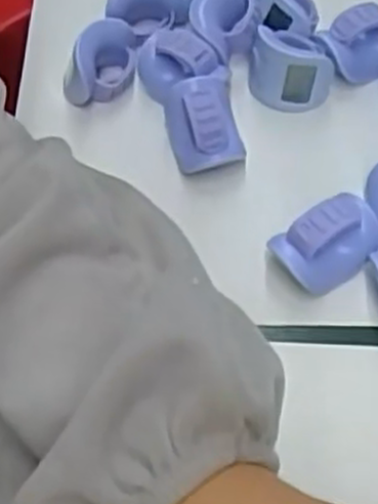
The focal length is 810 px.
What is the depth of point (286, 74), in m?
0.357
